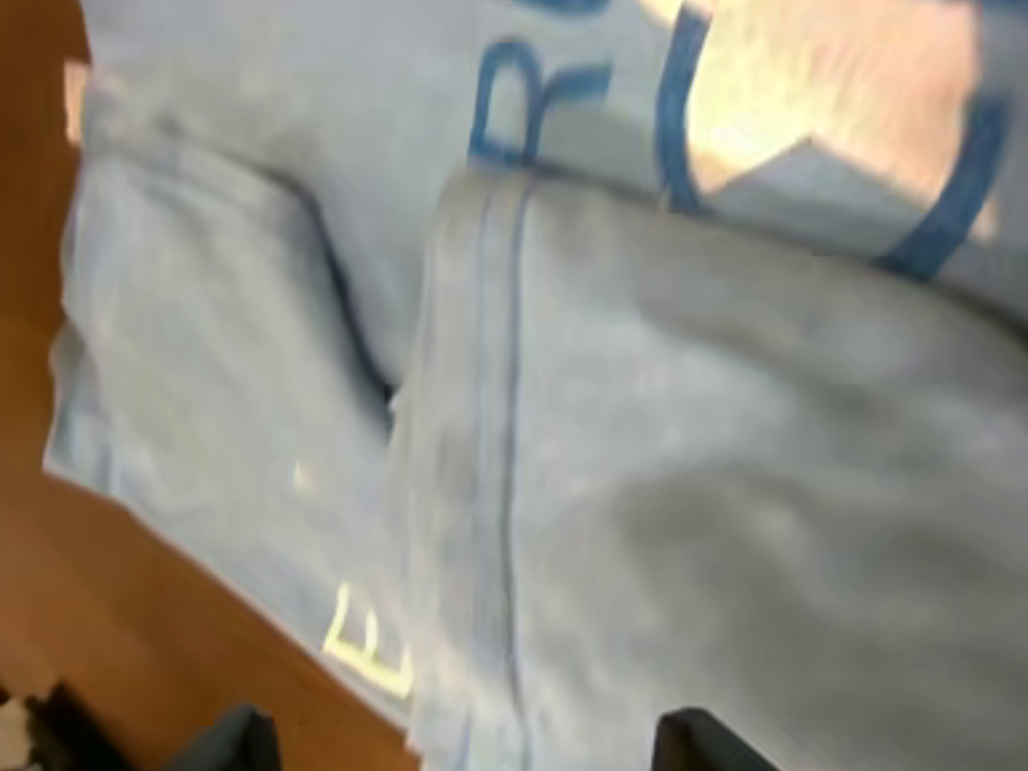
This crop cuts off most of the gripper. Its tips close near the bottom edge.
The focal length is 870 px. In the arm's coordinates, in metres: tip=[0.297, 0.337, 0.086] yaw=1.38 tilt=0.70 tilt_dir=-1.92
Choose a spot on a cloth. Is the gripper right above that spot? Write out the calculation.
Cloth: at (877, 532)
Going straight down, the gripper lands at: (737, 534)
Gap right in the picture ≈ 0.021 m
Gap up in the picture ≈ 0.005 m
Picture right, in the arm's axes = (cos(yaw), sin(yaw)) = (cos(1.38), sin(1.38)) = (0.190, 0.982)
Picture up, in the arm's axes = (-sin(yaw), cos(yaw)) = (-0.982, 0.190)
Move = gap right × picture right + gap up × picture up = 0.021 × (0.190, 0.982) + 0.005 × (-0.982, 0.190) = (-0.001, 0.022) m
Target = tip + move = (0.297, 0.337) + (-0.001, 0.022) = (0.296, 0.359) m
Length of the move = √((-0.001)² + 0.022²) = 0.022 m
Lined up (within 0.02 m)? 0.022 ≥ 0.02, so no
